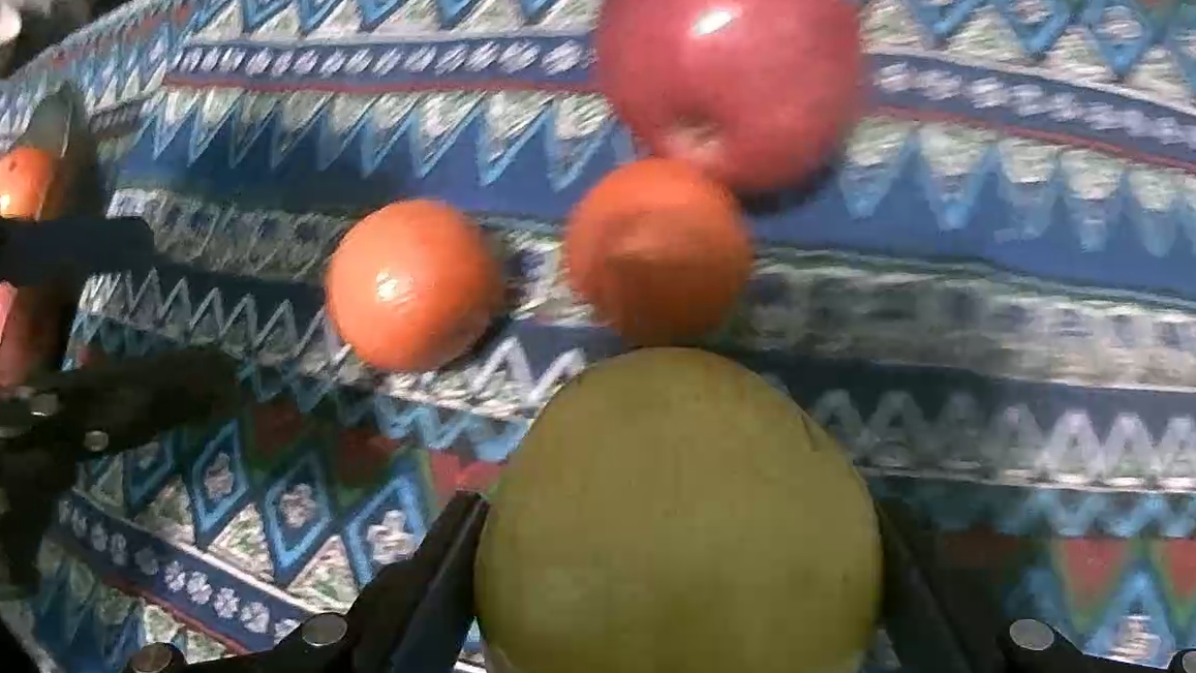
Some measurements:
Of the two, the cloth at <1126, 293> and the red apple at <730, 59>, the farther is the cloth.
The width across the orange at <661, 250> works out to 43 mm.
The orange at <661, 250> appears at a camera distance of 140 mm.
